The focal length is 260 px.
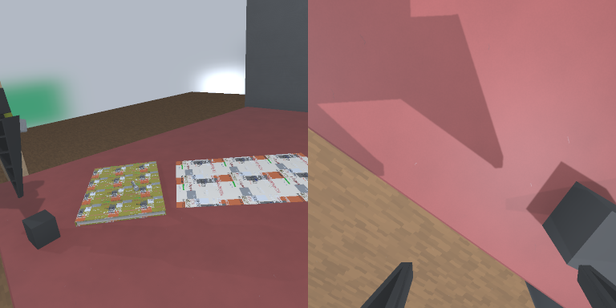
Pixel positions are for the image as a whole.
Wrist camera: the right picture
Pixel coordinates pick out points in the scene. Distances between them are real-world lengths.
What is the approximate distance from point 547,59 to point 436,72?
0.200 feet

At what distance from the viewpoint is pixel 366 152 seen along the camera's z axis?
0.495 ft

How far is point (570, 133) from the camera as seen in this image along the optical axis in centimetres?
15.6

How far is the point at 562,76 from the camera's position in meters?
0.145

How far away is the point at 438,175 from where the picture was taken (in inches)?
6.22

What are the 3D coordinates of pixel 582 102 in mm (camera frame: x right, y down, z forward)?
(69, -29, 151)

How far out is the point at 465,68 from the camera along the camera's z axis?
0.140 metres

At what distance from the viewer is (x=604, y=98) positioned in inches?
5.93

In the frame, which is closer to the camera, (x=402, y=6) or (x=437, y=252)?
(x=402, y=6)

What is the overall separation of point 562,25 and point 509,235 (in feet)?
0.424

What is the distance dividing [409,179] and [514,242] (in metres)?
0.083

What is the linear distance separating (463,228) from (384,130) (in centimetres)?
8.0

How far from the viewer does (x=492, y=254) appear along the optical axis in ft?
0.586

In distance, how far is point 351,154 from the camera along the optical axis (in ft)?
0.494

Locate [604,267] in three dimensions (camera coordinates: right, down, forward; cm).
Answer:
(7.7, 6.1, 14.1)
